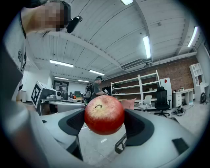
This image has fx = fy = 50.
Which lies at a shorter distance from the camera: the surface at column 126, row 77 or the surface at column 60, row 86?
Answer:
surface at column 126, row 77
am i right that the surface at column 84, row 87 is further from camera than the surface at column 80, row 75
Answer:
Yes
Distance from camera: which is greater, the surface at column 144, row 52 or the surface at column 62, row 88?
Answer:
surface at column 62, row 88
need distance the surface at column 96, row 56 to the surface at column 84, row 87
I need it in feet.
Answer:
14.3
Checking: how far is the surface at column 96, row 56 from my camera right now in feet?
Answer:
6.9
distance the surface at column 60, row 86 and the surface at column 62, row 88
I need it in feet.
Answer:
1.0
